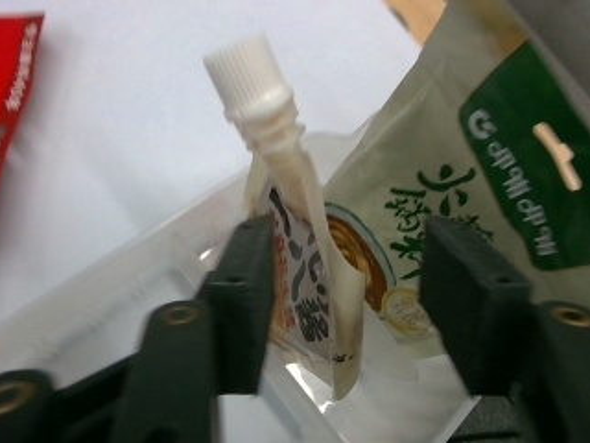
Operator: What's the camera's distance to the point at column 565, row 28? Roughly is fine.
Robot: 1.34 meters
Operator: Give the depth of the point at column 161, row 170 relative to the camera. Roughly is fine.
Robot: 0.25 meters
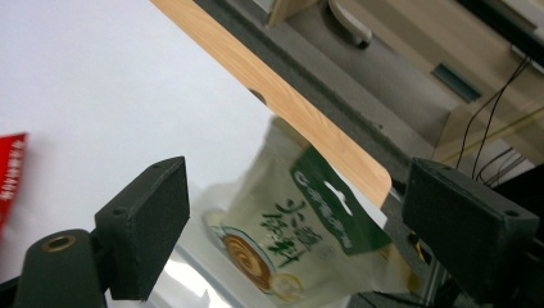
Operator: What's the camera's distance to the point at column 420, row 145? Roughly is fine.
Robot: 1.47 meters
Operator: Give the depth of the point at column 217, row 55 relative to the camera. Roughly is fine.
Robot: 0.44 meters
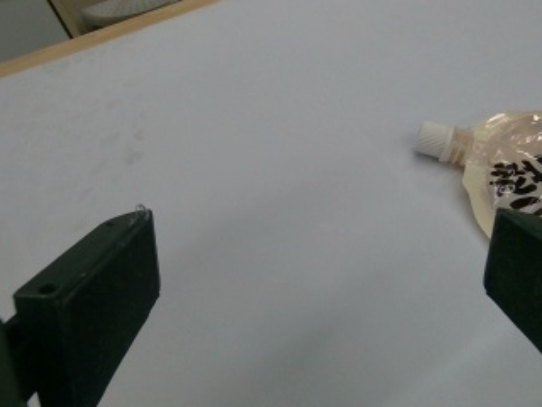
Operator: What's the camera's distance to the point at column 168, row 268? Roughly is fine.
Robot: 0.19 meters
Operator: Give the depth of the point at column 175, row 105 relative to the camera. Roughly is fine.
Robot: 0.27 meters
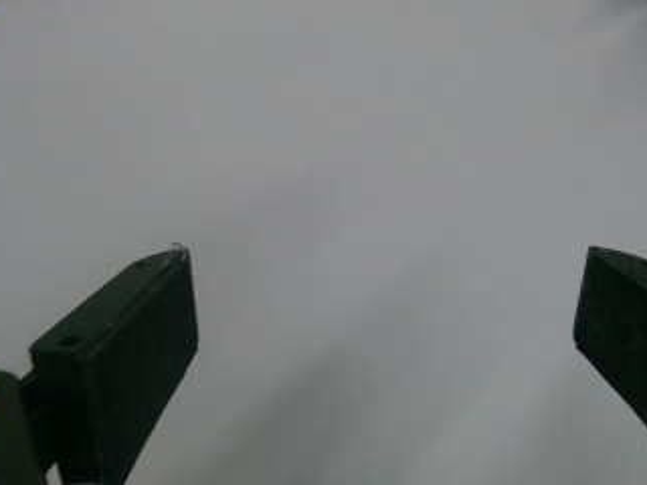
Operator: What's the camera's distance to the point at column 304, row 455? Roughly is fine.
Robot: 0.13 meters
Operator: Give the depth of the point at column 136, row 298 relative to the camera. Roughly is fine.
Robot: 0.07 meters
